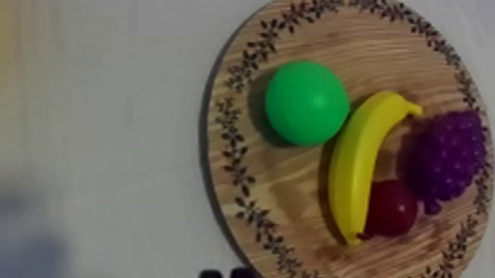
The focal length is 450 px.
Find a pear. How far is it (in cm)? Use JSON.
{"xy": [306, 101], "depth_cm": 33.8}
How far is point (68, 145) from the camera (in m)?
0.347
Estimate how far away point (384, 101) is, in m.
0.380
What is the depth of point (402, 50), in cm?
42.8
